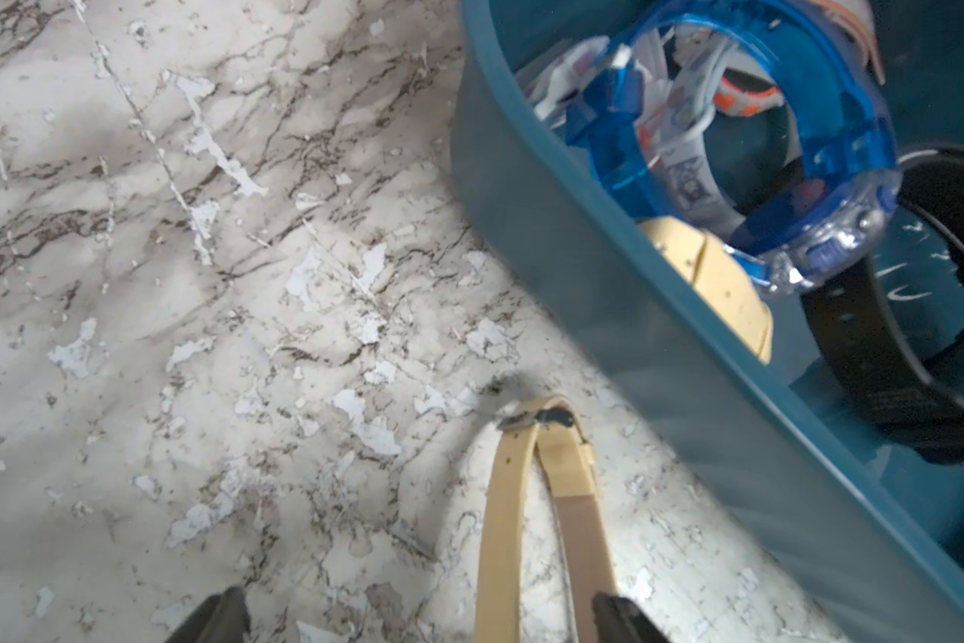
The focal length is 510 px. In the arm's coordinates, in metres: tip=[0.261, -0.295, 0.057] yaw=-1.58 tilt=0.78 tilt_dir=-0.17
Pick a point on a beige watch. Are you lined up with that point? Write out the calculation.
Beige watch: at (499, 575)
Going straight down, the gripper lands at: (389, 582)
Offset right in the image ≈ 0.023 m
Offset up in the image ≈ 0.004 m
Image right, in the arm's axes = (cos(yaw), sin(yaw)) = (cos(-1.58), sin(-1.58)) = (-0.009, -1.000)
Image up, in the arm's axes = (-sin(yaw), cos(yaw)) = (1.000, -0.009)
Move = offset right · image right + offset up · image up = 0.023 · (-0.009, -1.000) + 0.004 · (1.000, -0.009) = (0.004, -0.023) m
New position = tip + move = (0.261, -0.295) + (0.004, -0.023) = (0.265, -0.318) m
Length of the move = √(0.004² + (-0.023)²) = 0.023 m
Lined up (within 0.02 m)? 0.023 ≥ 0.02, so no
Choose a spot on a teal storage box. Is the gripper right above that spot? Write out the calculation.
Teal storage box: at (667, 353)
Going straight down, the gripper lands at: (389, 582)
Offset right in the image ≈ 0.054 m
Offset up in the image ≈ 0.048 m
Image right, in the arm's axes = (cos(yaw), sin(yaw)) = (cos(-1.58), sin(-1.58)) = (-0.009, -1.000)
Image up, in the arm's axes = (-sin(yaw), cos(yaw)) = (1.000, -0.009)
Move = offset right · image right + offset up · image up = 0.054 · (-0.009, -1.000) + 0.048 · (1.000, -0.009) = (0.048, -0.054) m
New position = tip + move = (0.261, -0.295) + (0.048, -0.054) = (0.309, -0.349) m
Length of the move = √(0.048² + (-0.054)²) = 0.072 m
Lined up (within 0.02 m)? 0.072 ≥ 0.02, so no
